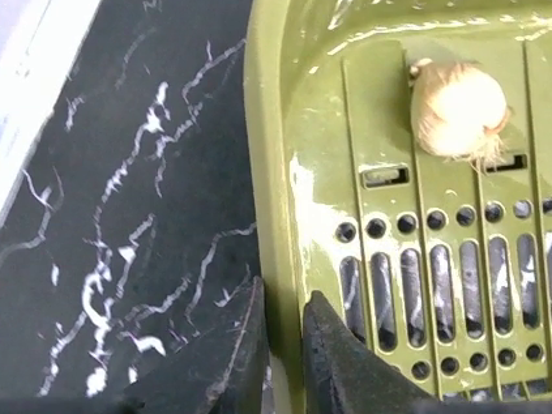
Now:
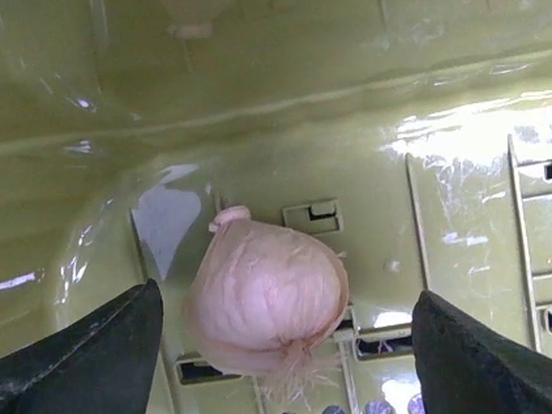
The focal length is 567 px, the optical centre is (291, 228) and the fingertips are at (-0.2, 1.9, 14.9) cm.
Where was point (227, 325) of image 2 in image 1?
[449, 111]
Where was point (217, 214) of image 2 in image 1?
[413, 63]
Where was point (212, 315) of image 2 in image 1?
[432, 110]
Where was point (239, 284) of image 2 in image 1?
[459, 83]
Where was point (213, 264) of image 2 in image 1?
[435, 76]
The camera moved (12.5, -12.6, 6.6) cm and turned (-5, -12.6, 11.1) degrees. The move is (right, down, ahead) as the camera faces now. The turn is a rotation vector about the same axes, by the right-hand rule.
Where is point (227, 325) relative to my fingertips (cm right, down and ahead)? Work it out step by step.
In image 1: (449, 111)
Lens distortion: small
Without the rotation = (449, 111) rotated by (5, 12.6, -11.1) degrees = (565, 1)
Shift in x = 565 − 227 = 338 px
Pixels from centre = 565 − 291 = 274 px
Depth = (focal length × move right − pixels from centre × move ahead) ÷ shift = (567 × 12.5 − 274 × 6.6) ÷ 338 = (7087.5 − 1808.4) ÷ 338 = 5279.1 ÷ 338 = 15.6 cm
Right of the camera = (x − centre x) × depth ÷ focal length = (227 − 291) × 15.6 ÷ 567 = -1.8 cm
Down from the camera = (y − centre y) × depth ÷ focal length = (325 − 228) × 15.6 ÷ 567 = 2.7 cm
From the fingertips = (right, down, depth) − fingertips = (-1.8, 2.7, 15.6) − (-0.2, 1.9, 14.9) = (-1.6, 0.8, 0.7) cm
If I closed now, would that point be between the fingertips? maybe
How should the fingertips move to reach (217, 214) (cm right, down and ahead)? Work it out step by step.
In image 1: (413, 63)
Lens distortion: small
Without the rotation = (413, 63) rotated by (5, 12.6, -11.1) degrees = (514, -42)
Shift in x = 514 − 217 = 297 px
Pixels from centre = 514 − 291 = 223 px
Depth = (focal length × move right − pixels from centre × move ahead) ÷ shift = (567 × 12.5 − 223 × 6.6) ÷ 297 = (7087.5 − 1471.8) ÷ 297 = 5615.7 ÷ 297 = 18.9 cm
Right of the camera = (x − centre x) × depth ÷ focal length = (217 − 291) × 18.9 ÷ 567 = -2.5 cm
Down from the camera = (y − centre y) × depth ÷ focal length = (214 − 228) × 18.9 ÷ 567 = -0.5 cm
From the fingertips = (right, down, depth) − fingertips = (-2.5, -0.5, 18.9) − (-0.2, 1.9, 14.9) = (-2.3, -2.4, 4.0) cm
If I closed now, would that point be between the fingertips? no
